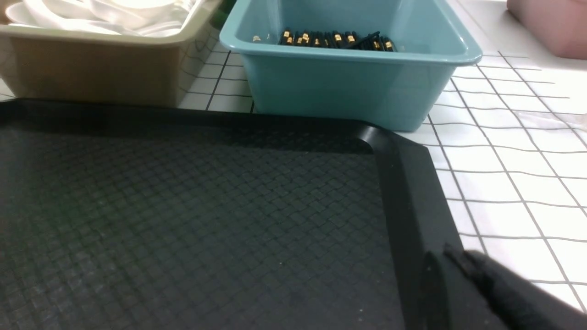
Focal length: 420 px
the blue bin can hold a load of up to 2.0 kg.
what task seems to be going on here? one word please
sorting
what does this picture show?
a close view of an empty black tray on a white surface with a grid of dark lines, with a blue bin holding some dark items, a brownish bin with white items and part of a pinkish container behind it.
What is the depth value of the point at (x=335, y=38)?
around 24.6 inches
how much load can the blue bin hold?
up to 2.0 kg
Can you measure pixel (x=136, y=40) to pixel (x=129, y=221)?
around 6.3 inches
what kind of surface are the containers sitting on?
they're on a white surface with a grid of thin dark lines.
